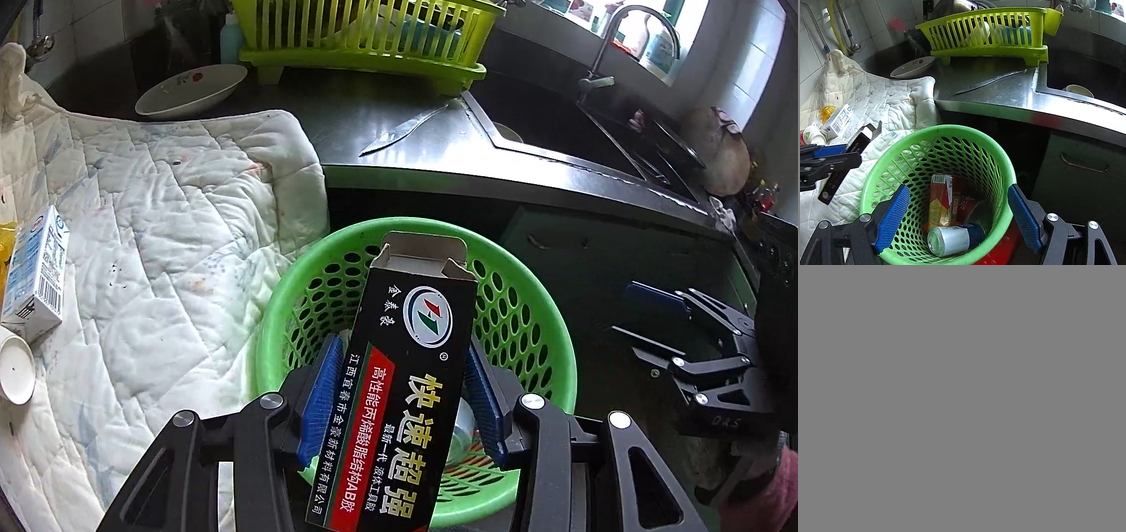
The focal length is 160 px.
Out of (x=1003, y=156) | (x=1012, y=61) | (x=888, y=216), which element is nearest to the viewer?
(x=888, y=216)

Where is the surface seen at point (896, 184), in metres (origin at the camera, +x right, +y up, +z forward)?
(-0.150, -0.115, 0.319)

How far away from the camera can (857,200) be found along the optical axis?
0.817 ft

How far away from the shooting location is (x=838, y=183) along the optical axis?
0.446 ft

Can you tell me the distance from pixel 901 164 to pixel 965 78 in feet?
0.90

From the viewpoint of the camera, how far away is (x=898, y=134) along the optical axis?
1.134 ft

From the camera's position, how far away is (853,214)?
23.9 centimetres

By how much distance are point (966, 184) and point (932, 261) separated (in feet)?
0.76

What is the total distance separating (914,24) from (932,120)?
0.72 m

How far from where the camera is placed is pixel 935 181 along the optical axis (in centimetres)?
34.7

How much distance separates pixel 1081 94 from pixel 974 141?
507 mm

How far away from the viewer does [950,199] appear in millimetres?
329

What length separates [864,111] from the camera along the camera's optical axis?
0.40m

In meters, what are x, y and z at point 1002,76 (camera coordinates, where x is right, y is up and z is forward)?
(0.099, 0.145, 0.380)

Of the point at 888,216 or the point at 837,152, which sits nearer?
the point at 888,216

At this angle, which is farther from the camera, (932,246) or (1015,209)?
(932,246)

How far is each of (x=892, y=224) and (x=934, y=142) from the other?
268 mm

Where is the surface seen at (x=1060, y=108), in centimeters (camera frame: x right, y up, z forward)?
(18.3, 4.8, 25.4)

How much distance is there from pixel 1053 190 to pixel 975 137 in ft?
0.90

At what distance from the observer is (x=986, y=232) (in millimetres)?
309

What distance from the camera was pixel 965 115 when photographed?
0.35 metres

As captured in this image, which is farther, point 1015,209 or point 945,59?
point 945,59

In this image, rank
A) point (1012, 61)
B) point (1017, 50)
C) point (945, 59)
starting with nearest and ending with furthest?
point (1017, 50)
point (1012, 61)
point (945, 59)
